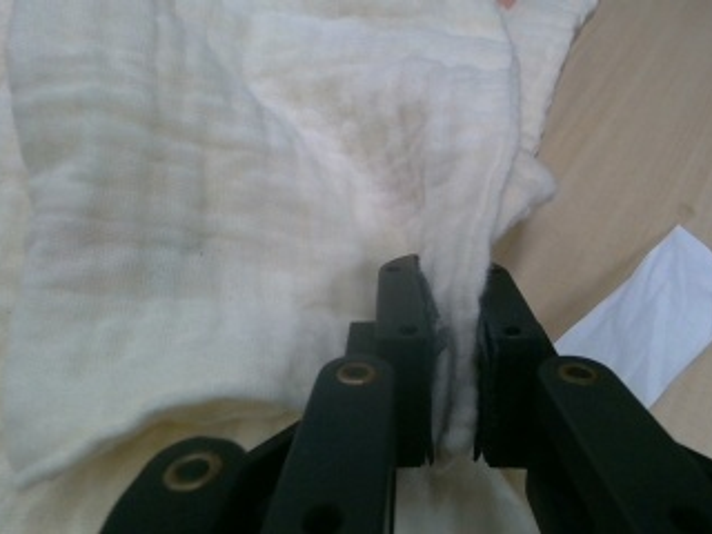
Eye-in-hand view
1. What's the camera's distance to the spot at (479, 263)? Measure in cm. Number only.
10.0
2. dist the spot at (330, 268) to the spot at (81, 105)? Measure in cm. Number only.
6.3
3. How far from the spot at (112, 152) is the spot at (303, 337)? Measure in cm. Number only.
5.6
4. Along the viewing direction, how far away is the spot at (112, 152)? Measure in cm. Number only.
10.4
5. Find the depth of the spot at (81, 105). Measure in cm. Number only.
10.6
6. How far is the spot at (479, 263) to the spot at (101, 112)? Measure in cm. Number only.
8.7
